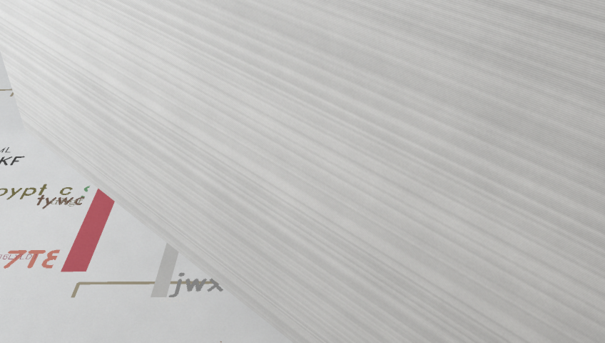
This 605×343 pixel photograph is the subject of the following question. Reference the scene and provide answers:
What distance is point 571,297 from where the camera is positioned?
181mm

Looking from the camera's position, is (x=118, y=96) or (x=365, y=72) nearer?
(x=365, y=72)

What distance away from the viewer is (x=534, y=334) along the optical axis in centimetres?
19.7

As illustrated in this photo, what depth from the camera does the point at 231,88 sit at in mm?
256

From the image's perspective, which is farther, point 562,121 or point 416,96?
point 416,96

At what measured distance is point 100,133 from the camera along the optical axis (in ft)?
1.19

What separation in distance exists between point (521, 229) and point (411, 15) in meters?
0.06

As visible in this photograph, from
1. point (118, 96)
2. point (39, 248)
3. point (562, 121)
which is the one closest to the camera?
point (562, 121)

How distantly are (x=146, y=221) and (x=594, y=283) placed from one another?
9.48 inches

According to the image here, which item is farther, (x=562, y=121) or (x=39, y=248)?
(x=39, y=248)

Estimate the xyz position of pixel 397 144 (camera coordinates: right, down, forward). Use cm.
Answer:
(2.5, -0.7, 20.5)

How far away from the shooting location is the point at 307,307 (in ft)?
0.93

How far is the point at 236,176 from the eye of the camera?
280mm

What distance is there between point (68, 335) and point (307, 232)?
12.3cm

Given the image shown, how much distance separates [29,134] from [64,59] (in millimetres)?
108

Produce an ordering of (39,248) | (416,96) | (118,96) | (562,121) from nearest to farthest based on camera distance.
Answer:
(562,121)
(416,96)
(118,96)
(39,248)

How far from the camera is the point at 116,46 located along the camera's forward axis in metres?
0.31

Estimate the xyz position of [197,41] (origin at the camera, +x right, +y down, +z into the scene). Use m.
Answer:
(-0.036, -0.044, 0.259)

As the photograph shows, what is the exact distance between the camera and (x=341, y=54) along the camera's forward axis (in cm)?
20.6

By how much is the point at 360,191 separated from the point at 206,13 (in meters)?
0.08

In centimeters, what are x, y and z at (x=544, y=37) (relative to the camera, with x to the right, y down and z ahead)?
(4.9, -2.7, 15.6)

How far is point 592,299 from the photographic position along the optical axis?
177 mm

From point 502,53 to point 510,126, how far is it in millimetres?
17
